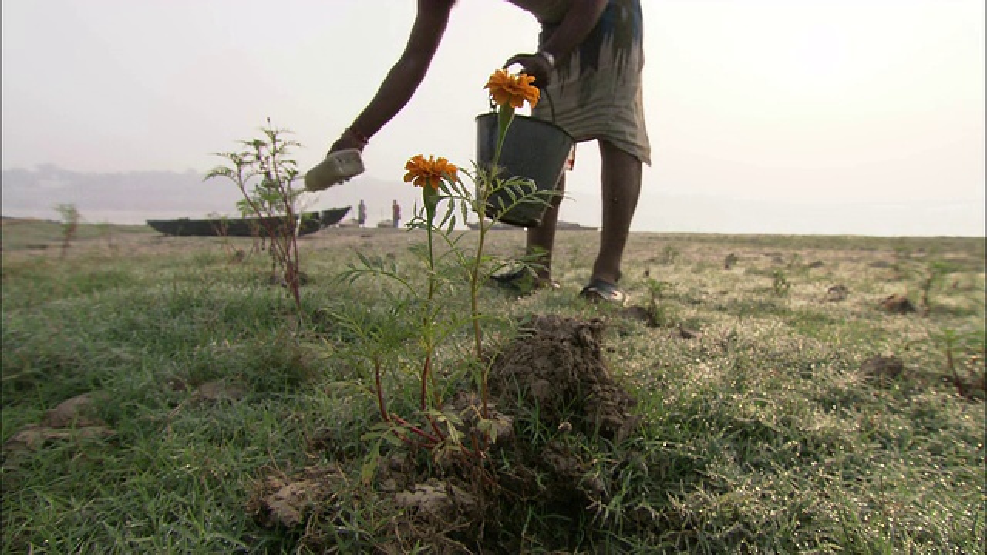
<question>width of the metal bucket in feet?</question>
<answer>0.9</answer>
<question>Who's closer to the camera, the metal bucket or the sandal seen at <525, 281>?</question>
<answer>metal bucket</answer>
